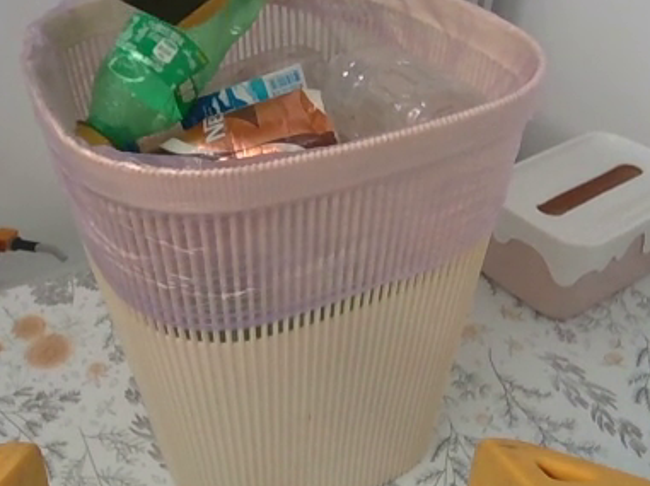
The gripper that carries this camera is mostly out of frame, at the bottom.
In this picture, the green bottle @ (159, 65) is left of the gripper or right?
Left
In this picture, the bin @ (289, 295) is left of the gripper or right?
Right
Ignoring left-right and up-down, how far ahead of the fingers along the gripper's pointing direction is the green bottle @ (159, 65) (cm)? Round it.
~31 cm
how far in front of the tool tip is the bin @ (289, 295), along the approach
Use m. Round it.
~0.20 m
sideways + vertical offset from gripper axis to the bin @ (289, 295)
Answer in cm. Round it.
Right by 2 cm, down by 9 cm
